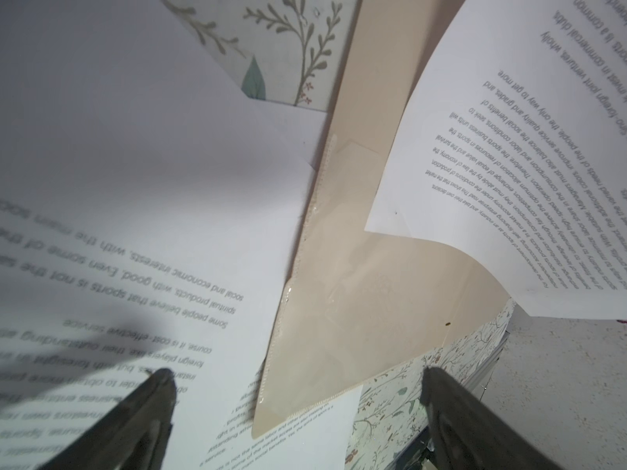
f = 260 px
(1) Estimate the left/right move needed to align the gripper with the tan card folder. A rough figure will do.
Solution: 6 centimeters right
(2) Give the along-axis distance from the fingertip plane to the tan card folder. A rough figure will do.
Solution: ~9 centimeters
